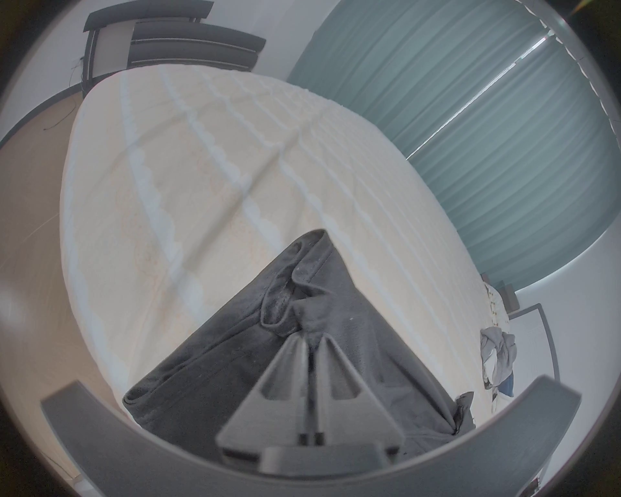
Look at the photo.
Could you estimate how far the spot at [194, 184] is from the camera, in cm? Roughly 12.2 centimeters from the viewpoint.
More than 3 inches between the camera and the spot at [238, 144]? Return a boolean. true
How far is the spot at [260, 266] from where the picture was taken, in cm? The spot at [260, 266] sits about 12.6 centimeters away.
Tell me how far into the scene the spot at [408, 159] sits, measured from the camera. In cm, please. It's roughly 120.1 centimeters from the lens.
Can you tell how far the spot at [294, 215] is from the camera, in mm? Roughly 168 millimeters.
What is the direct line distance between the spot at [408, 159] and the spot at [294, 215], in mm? About 1529 millimeters, straight-line.
